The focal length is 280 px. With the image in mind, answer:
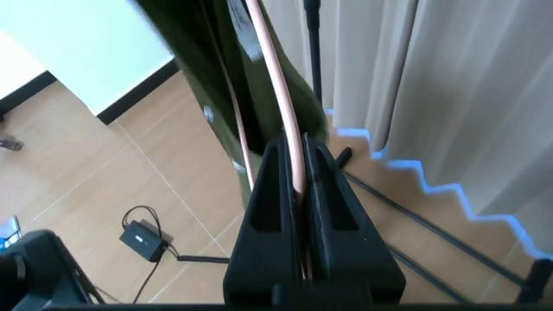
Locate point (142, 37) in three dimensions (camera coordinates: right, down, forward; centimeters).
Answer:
(-79.1, -70.4, 164.8)

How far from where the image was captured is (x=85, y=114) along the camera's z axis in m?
1.755

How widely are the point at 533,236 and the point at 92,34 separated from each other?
2080 mm

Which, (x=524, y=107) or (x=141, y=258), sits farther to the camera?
(x=141, y=258)

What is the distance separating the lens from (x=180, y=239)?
119.5 cm

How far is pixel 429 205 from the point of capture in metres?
1.039

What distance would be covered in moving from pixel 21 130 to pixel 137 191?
1164 mm

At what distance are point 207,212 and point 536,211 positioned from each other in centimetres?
117.9

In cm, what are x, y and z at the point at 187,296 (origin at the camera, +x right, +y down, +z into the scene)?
(-33.7, 53.5, 107.1)

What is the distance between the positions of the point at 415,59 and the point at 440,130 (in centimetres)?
29.8

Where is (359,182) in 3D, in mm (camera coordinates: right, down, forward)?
(336, 104, 1131)

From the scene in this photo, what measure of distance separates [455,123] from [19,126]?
97.73 inches

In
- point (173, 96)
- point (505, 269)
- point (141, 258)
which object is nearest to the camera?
point (505, 269)

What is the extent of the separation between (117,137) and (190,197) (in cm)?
66.3

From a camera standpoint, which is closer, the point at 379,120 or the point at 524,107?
the point at 524,107

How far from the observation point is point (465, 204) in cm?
101.2

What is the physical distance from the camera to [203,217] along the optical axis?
1222 millimetres

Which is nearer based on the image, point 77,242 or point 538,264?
point 538,264

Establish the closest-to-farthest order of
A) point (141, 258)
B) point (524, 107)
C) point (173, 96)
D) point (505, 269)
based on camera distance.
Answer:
point (524, 107) < point (505, 269) < point (141, 258) < point (173, 96)

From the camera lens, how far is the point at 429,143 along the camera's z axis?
1.014m

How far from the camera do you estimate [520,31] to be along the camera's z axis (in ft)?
1.806

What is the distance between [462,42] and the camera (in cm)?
66.3

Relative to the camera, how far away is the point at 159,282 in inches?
44.01
